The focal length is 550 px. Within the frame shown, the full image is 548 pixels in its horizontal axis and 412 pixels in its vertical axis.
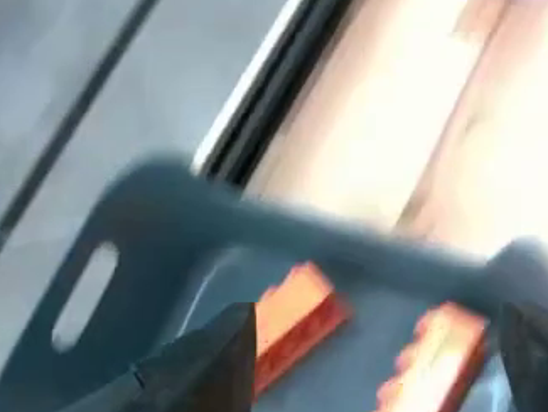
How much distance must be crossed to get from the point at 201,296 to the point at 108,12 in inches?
75.94

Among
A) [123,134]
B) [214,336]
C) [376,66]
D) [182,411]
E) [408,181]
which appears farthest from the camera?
[123,134]

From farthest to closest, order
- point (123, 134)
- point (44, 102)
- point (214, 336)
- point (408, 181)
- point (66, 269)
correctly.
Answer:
point (44, 102) → point (123, 134) → point (408, 181) → point (66, 269) → point (214, 336)

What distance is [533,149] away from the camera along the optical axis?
10.45 inches

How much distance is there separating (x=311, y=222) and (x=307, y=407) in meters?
0.09

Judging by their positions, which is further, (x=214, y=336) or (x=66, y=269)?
(x=66, y=269)

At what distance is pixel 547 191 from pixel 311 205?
12.2 cm

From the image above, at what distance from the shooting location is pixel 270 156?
1.085 feet

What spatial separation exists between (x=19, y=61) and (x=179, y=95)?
800mm

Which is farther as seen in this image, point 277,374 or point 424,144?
point 424,144

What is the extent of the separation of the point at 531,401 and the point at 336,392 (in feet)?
0.56

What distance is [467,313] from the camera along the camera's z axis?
227 mm

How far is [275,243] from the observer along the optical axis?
276mm

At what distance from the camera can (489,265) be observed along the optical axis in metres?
0.19

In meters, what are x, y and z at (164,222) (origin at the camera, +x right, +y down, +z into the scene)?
(-0.052, 0.008, 0.272)

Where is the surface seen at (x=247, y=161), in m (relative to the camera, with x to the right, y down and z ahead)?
(-0.015, -0.026, 0.327)

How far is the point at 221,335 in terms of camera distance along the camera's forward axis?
0.09 metres

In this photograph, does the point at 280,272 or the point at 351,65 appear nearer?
the point at 280,272

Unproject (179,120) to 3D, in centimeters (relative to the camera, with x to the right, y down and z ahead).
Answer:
(-26.8, -24.4, 162.7)

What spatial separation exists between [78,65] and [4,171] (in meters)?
0.43

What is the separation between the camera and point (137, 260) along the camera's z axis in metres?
0.27

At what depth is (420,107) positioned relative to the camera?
30.4 centimetres

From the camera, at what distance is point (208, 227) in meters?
0.28
